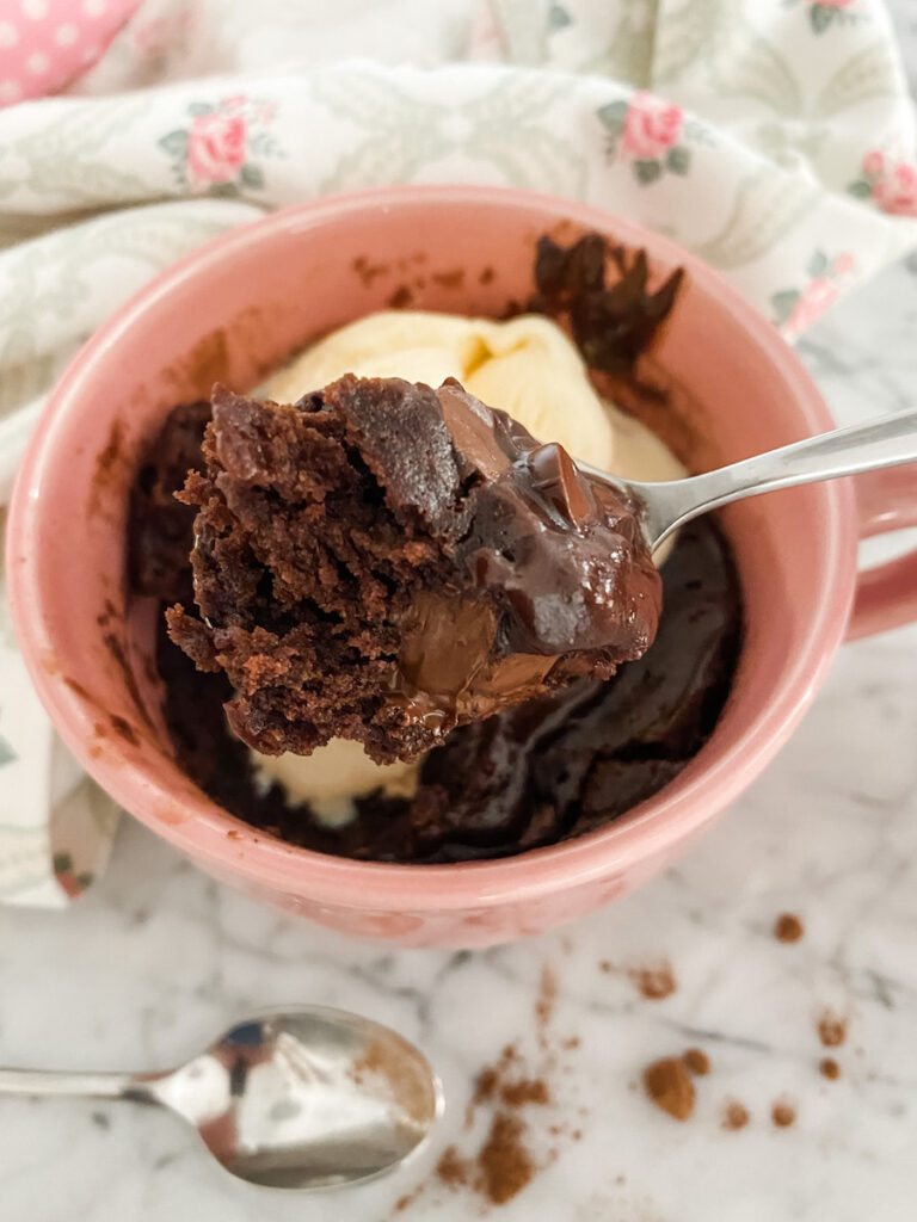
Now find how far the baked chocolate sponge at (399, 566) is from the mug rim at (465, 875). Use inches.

Roughly 1.4 in.

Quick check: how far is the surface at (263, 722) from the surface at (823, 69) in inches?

Around 6.1 in.

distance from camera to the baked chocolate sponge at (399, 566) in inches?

I'd estimate 6.6 in.

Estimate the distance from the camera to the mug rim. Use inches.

The mug rim sits about 6.5 in away.

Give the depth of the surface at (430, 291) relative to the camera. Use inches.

That's 8.7 in.

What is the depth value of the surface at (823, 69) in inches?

Looks like 9.8 in.

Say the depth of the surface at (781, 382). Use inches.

About 7.6 in from the camera.

